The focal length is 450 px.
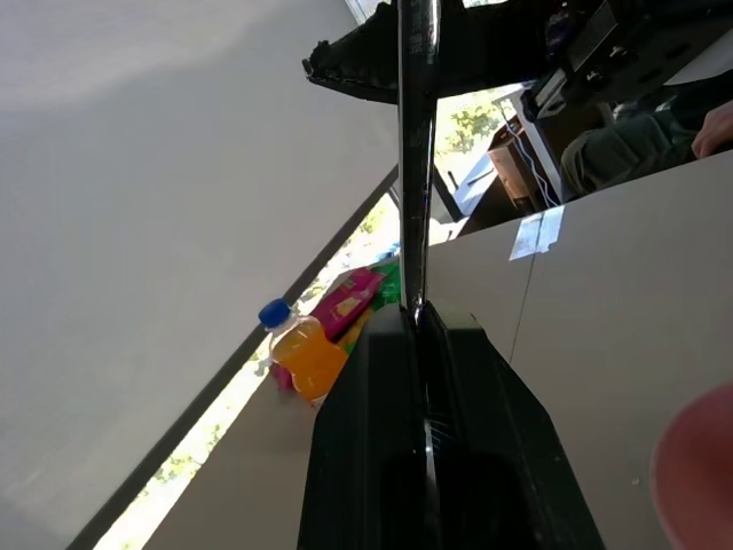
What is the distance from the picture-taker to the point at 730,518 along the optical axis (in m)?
0.20

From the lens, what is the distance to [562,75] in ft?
0.43

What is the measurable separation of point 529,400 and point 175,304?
2.605ft

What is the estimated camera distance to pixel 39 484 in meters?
0.59

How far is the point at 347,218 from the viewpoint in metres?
1.20

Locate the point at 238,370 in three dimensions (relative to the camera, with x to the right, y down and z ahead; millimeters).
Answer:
(-244, 178, 857)

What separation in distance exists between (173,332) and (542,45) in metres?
0.76

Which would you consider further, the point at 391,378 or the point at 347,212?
the point at 347,212

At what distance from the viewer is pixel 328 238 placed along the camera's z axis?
1124 mm

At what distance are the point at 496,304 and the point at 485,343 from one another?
43.2 cm

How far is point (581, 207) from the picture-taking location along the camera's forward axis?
54.6 cm

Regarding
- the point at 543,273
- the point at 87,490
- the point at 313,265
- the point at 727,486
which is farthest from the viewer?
the point at 313,265

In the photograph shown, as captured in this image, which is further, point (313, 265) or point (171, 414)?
point (313, 265)

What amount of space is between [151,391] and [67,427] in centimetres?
12.7

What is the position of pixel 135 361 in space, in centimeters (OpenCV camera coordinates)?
(-36.8, 13.4, 71.2)

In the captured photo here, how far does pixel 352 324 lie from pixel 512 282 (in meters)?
0.24

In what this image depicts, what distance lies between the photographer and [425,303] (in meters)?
0.09

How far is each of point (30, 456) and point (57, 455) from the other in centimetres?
3.2

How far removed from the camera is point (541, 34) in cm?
13.1

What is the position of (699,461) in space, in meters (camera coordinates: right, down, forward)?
(0.166, 0.092, 0.222)

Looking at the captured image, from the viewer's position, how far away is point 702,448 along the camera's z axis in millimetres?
226

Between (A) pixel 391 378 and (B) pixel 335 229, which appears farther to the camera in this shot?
(B) pixel 335 229

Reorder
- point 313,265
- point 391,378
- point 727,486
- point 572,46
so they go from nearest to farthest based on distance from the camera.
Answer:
1. point 391,378
2. point 572,46
3. point 727,486
4. point 313,265
